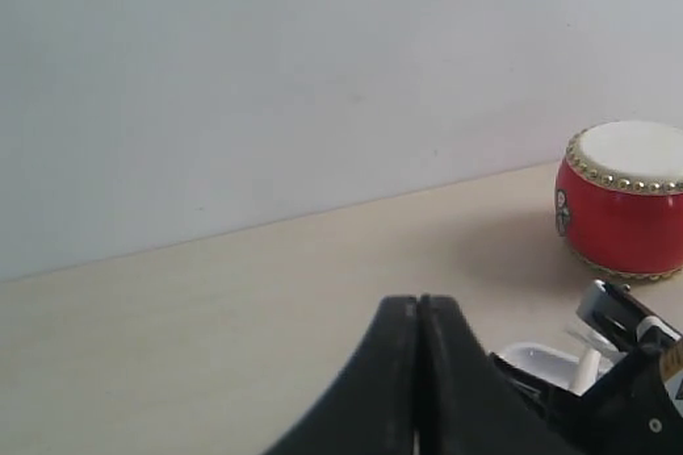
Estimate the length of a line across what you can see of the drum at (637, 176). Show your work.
Physical size ≈ 14.5 cm
Opposite edges: (637, 121), (637, 278)
Apparent size = 278 − 121 = 157 px
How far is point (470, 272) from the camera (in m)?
0.603
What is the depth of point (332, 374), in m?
0.508
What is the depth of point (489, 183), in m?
0.741
